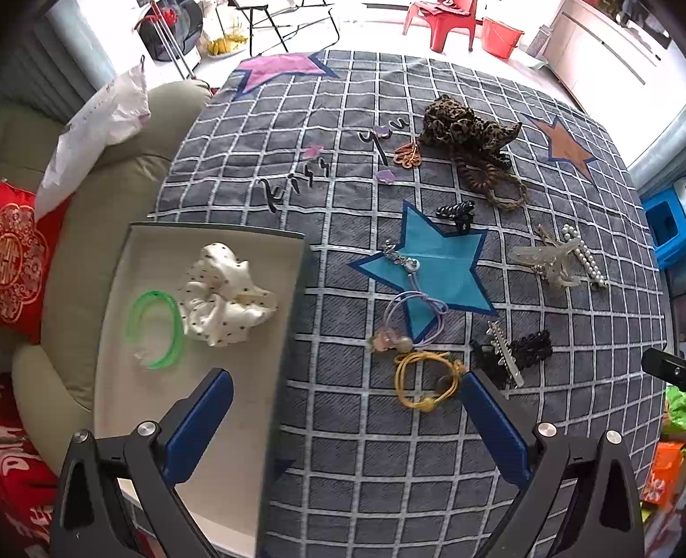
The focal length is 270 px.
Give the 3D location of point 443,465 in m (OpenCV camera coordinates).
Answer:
(0.086, 0.158, 0.184)

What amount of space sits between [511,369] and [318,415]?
0.165m

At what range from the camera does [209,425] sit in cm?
8.1

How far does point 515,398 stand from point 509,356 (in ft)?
0.150

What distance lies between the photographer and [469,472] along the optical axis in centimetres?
17.9

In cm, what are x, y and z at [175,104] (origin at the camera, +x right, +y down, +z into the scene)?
(-36.4, -38.5, 42.7)

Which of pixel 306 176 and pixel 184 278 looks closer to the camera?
pixel 184 278

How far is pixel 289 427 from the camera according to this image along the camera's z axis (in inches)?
7.85

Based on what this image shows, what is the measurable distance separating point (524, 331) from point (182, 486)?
36.9 centimetres

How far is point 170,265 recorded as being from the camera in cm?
24.1

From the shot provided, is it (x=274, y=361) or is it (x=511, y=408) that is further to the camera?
(x=274, y=361)

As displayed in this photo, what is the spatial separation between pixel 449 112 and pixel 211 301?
1.024 ft

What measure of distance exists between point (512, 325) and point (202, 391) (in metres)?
0.246

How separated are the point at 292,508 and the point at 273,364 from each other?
0.136 m

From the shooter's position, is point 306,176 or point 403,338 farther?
point 306,176

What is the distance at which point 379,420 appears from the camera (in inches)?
7.86

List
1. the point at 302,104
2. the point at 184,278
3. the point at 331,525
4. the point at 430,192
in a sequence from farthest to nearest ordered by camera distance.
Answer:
the point at 302,104
the point at 430,192
the point at 184,278
the point at 331,525

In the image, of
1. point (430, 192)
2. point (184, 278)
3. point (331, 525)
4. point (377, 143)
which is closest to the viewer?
point (331, 525)

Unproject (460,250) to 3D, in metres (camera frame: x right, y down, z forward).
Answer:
(0.110, -0.028, 0.240)

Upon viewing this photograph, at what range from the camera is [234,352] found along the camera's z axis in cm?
21.5

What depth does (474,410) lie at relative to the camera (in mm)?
89

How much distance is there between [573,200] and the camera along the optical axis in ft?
0.835

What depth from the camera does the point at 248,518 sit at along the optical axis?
0.562ft
